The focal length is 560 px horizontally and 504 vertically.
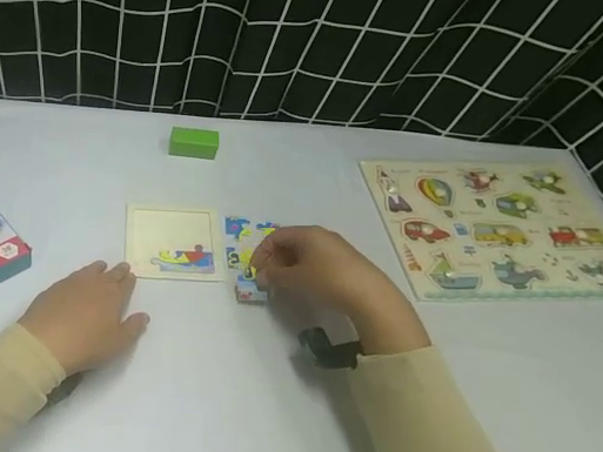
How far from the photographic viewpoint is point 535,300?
2.407 ft

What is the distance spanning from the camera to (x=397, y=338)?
1.595 feet

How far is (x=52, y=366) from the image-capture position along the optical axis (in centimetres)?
40.0

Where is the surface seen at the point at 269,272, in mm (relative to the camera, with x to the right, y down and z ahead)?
(-33, 53, 595)

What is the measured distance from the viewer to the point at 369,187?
0.77 metres

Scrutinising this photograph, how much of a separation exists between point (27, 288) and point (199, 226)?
0.21 meters

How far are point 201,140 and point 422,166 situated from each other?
0.30m

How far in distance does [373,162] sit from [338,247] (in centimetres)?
29.4

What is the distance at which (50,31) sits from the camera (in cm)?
60.4

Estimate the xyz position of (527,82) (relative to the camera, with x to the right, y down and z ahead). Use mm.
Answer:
(271, -202, 805)

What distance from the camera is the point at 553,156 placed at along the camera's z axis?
3.020 ft

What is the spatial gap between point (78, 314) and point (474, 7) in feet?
1.93

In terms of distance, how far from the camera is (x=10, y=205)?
1.840 ft

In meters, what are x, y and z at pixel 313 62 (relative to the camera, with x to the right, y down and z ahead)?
(0.014, -0.228, 0.725)

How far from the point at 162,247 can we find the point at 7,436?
28.1 centimetres

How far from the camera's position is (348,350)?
525mm

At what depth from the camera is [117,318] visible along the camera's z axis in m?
0.47

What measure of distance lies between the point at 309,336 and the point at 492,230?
33.8 cm
